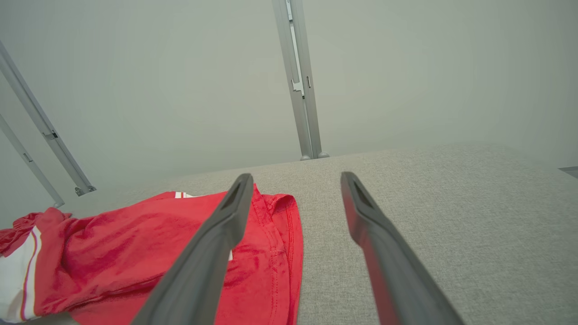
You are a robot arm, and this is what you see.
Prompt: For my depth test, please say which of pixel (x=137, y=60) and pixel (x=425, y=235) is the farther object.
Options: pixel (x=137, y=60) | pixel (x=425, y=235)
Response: pixel (x=137, y=60)

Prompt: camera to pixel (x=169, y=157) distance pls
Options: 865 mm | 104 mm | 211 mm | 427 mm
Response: 865 mm

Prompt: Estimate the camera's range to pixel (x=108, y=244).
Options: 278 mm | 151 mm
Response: 278 mm

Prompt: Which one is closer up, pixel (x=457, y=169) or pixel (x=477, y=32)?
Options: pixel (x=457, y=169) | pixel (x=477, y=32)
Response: pixel (x=457, y=169)

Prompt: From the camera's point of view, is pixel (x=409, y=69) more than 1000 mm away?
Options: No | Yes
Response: No

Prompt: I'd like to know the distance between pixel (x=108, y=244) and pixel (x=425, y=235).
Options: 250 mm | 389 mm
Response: 389 mm

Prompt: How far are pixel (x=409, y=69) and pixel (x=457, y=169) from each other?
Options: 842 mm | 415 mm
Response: 415 mm

